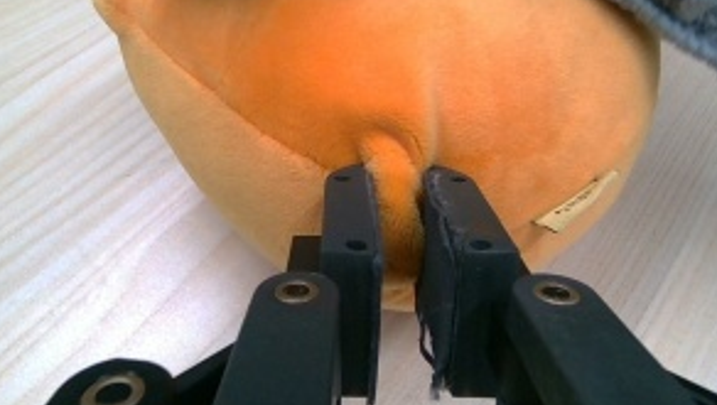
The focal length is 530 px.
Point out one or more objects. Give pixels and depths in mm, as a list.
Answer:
- orange plush toy (381, 74): 99 mm

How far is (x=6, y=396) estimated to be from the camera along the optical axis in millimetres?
144

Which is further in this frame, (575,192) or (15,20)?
(15,20)

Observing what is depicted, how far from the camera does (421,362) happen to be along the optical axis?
0.505 feet

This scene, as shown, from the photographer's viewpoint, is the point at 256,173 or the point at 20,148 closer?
the point at 256,173

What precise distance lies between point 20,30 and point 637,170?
0.26 m

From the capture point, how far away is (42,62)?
0.704 feet

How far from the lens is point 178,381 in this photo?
0.217ft

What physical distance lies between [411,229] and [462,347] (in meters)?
0.02

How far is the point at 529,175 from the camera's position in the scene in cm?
10.1

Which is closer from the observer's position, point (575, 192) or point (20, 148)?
point (575, 192)

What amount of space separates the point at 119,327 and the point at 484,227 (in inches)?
4.80

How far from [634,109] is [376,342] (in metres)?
0.08

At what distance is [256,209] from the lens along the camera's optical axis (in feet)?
0.36

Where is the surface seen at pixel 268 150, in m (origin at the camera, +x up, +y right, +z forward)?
(0.010, -0.017, 0.100)

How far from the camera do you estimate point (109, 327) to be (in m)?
0.16

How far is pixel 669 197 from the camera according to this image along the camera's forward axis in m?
0.19

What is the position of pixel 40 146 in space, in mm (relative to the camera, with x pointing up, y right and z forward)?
(21, -116, 191)
